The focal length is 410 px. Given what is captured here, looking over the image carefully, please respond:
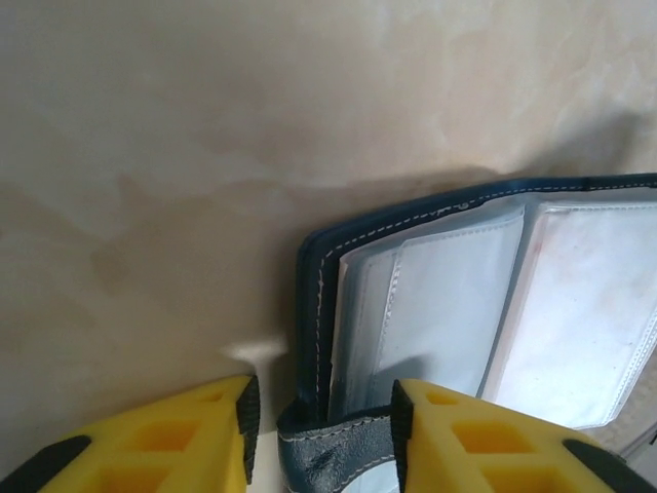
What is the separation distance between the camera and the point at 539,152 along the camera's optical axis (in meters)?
0.120

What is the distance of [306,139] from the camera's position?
0.246 ft

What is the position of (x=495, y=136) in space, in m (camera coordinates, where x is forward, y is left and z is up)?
(0.105, -0.045, 0.030)

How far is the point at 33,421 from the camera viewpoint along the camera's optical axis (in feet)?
0.223

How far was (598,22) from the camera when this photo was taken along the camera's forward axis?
4.32 inches

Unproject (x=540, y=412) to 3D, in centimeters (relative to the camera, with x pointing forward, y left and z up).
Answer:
(15.0, -8.2, -6.1)

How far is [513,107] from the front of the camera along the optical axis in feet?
0.343

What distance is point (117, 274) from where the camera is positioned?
66 mm

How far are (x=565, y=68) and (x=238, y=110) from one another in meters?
0.096

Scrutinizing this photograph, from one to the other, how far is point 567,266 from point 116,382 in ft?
0.405

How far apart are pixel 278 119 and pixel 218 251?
26mm

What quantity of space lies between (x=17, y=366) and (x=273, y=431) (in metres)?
0.062

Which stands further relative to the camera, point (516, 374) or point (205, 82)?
point (516, 374)

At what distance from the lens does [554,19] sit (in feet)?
0.326

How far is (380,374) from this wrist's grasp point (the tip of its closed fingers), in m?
0.014

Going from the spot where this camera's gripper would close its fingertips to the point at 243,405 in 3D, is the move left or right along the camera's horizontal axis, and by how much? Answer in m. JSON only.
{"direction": "left", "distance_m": 0.017}

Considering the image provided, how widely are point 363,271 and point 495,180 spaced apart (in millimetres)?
57

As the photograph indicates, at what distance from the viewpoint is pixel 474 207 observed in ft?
0.333

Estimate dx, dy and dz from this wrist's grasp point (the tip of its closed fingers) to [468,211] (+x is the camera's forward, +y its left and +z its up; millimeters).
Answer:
(6, -36, 44)

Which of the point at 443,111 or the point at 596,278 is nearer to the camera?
the point at 443,111

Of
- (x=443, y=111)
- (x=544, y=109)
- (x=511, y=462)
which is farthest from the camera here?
(x=544, y=109)

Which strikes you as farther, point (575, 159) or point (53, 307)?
point (575, 159)

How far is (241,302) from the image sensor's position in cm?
8.2

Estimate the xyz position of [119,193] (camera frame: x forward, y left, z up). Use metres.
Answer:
(0.061, 0.031, 0.009)

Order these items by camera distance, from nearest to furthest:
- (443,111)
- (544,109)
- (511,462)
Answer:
(511,462)
(443,111)
(544,109)

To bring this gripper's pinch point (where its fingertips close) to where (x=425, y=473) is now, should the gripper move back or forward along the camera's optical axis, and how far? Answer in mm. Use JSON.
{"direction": "back", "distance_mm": 24}

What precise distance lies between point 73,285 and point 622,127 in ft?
0.571
